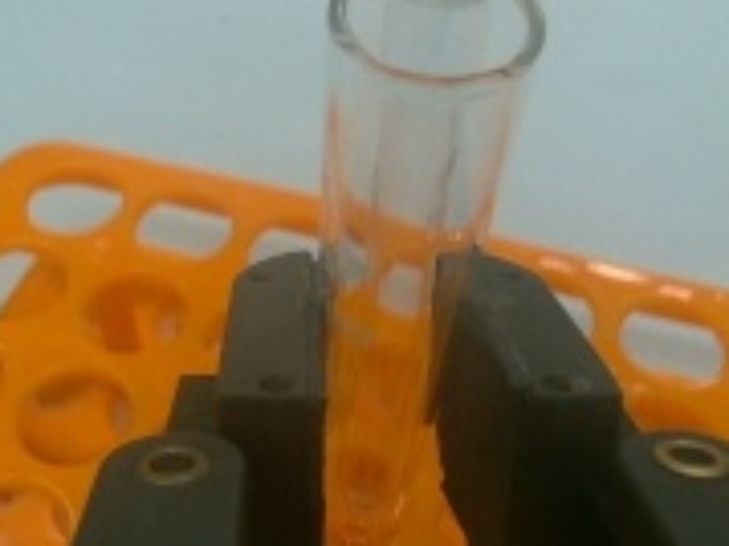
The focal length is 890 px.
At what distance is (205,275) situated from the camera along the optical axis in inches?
6.13

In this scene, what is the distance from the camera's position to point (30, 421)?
0.440 feet

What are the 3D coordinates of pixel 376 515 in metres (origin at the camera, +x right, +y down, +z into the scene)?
(0.002, 0.032, 0.115)

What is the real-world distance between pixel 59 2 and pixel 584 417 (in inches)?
10.89

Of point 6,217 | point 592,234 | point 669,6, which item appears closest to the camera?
point 6,217

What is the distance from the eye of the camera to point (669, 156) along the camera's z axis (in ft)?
0.88

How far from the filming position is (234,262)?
0.16 metres

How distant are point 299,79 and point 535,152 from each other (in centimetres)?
7.7

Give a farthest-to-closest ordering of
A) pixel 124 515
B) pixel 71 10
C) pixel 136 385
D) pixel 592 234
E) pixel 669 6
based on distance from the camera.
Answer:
pixel 669 6, pixel 71 10, pixel 592 234, pixel 136 385, pixel 124 515

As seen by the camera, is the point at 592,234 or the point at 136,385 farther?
the point at 592,234

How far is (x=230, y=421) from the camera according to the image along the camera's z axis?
78 millimetres

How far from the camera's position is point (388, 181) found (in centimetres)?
8.3

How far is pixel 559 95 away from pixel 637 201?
1.99 inches

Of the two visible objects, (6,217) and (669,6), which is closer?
(6,217)

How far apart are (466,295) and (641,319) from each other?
3.06 inches

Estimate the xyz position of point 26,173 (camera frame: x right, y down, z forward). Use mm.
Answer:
(-66, -19, 172)

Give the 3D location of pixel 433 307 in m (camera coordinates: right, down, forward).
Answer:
(0.007, 0.004, 0.091)

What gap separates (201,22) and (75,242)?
0.527 feet

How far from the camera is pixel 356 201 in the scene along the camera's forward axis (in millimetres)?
85

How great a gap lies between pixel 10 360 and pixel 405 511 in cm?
7.0

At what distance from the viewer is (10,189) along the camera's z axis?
6.60 inches

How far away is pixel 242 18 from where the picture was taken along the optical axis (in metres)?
0.30

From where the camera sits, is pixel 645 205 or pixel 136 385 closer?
pixel 136 385
